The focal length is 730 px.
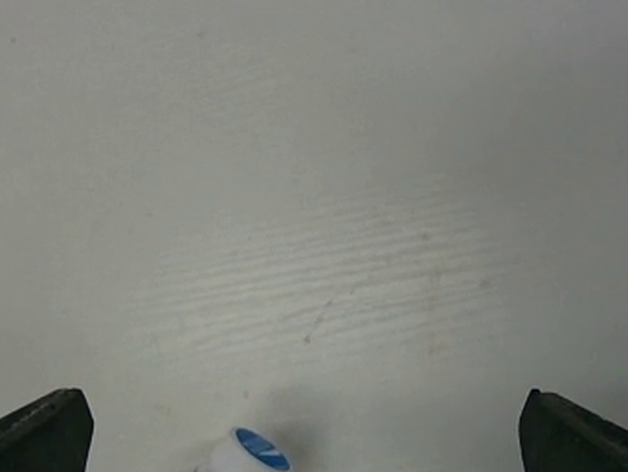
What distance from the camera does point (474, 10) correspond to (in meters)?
0.29

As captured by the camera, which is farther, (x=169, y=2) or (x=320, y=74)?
(x=169, y=2)

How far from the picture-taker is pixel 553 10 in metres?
0.28

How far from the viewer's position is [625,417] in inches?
10.24

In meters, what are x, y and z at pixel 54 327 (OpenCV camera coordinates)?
(-0.118, 0.042, 0.323)

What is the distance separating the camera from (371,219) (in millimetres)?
292

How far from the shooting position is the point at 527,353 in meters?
0.27

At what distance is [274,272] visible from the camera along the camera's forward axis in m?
0.30

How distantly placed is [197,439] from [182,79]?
0.508 ft

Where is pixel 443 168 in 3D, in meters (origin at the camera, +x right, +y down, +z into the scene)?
(0.050, -0.026, 0.287)

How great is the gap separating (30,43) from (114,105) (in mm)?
55

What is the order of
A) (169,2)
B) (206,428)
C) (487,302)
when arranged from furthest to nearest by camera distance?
(169,2) → (206,428) → (487,302)

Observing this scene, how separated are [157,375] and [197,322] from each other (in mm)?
30

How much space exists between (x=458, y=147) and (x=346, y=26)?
0.07 m

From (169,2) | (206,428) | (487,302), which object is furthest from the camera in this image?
(169,2)

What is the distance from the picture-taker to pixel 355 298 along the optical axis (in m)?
0.29

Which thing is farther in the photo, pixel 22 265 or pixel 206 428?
pixel 22 265

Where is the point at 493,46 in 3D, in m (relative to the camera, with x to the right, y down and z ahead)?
(0.069, -0.072, 0.287)

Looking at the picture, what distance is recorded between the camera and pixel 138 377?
12.21 inches

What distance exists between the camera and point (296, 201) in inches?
11.83

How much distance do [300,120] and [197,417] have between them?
132 mm

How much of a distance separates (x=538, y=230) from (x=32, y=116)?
0.23m
